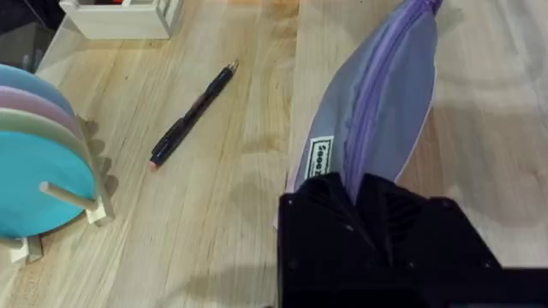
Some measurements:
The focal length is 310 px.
Which one's further back, the point at x=44, y=259 or the point at x=315, y=12?
The point at x=315, y=12

How far from the point at x=44, y=259 is the point at x=315, y=12? Roughly is fine.
378 millimetres

What's the camera depth reading for the point at x=458, y=13? Roughly is fine.
350 millimetres

Quick check: how far is the point at x=150, y=103 from the point at x=200, y=38? Roughly is fine.
101 millimetres

Estimate depth: the point at x=303, y=71. Roughly is fine.
336 millimetres

distance from camera to the point at x=150, y=103? Roughly is fine.
339 millimetres

Checking: how far is the point at x=348, y=14 from my camera right now? Roughly is fine.
366 millimetres

How much distance lies between the point at x=458, y=13 and the point at x=348, y=14, point to point? Roughly is fine.
121 millimetres

